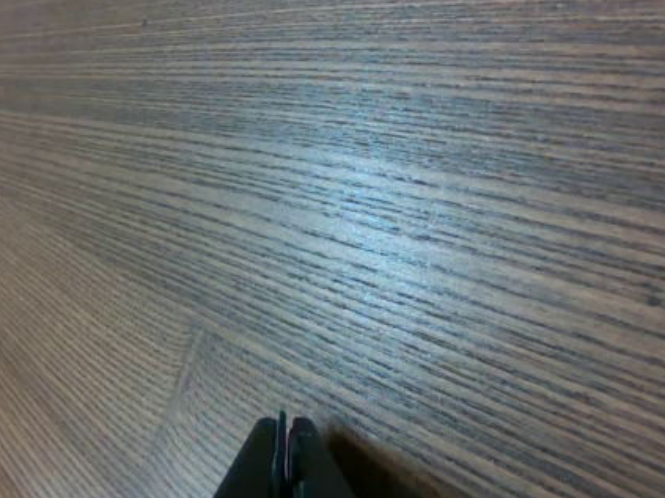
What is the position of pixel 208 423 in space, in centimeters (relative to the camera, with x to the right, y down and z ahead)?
(-2.8, 4.0, 11.3)

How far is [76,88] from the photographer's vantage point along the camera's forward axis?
0.569ft

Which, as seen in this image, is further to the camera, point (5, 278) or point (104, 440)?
point (5, 278)

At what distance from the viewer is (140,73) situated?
6.01 inches

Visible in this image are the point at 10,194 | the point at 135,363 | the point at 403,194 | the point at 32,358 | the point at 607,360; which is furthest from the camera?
the point at 10,194

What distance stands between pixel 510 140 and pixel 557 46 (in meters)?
0.017

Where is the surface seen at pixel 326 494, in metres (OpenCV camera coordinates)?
(-0.001, 0.031, 0.064)

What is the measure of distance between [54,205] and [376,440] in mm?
138

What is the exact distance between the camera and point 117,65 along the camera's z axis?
16.1 cm

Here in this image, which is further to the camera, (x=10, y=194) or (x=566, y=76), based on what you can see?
(x=10, y=194)

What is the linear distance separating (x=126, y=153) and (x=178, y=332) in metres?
0.061

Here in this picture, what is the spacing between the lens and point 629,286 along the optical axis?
7.6 centimetres

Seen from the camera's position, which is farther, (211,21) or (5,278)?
(5,278)

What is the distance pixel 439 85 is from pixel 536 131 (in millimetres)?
21

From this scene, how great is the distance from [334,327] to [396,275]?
0.016 m

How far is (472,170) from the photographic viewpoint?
0.300 feet

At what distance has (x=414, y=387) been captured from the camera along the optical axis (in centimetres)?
9.0

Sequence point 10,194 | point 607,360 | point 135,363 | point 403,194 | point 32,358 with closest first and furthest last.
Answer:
point 607,360 → point 403,194 → point 135,363 → point 32,358 → point 10,194

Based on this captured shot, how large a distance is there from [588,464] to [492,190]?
0.044 metres

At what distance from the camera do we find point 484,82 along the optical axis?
93 millimetres

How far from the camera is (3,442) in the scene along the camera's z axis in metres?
0.158

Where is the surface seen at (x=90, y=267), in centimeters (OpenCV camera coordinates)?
(-7.4, 0.6, 14.9)

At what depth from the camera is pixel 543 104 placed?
0.087m
